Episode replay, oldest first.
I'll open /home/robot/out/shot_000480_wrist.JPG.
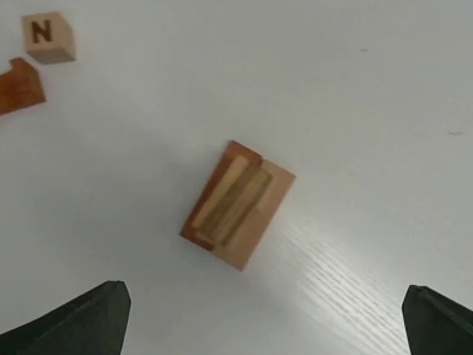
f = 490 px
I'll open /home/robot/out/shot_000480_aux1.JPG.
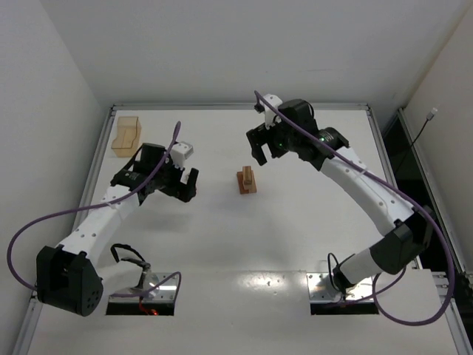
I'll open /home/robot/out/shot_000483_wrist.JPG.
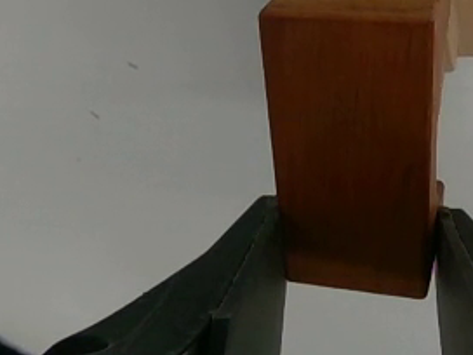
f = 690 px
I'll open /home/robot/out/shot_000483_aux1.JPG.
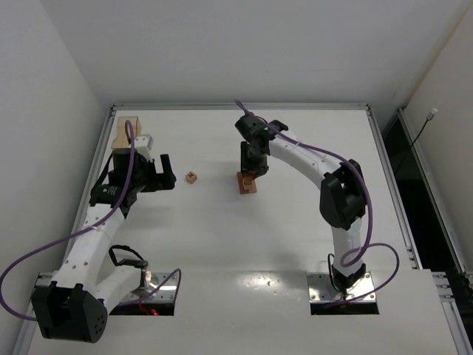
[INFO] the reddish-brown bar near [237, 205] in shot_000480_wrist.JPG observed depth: 13.2 inches
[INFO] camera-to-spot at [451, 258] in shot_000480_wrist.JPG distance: 15.4 inches
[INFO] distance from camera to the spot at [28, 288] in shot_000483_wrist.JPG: 15.0 inches
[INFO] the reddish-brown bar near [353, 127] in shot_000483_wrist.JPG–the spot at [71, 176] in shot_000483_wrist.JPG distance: 8.9 inches
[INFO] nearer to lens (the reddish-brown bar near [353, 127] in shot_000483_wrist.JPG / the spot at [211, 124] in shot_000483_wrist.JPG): The reddish-brown bar near [353, 127] in shot_000483_wrist.JPG
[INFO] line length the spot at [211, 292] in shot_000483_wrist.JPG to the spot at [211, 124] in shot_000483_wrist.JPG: 7.4 inches
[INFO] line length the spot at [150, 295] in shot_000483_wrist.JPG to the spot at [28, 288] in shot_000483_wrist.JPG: 11.9 inches
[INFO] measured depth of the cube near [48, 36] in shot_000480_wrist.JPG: 15.9 inches
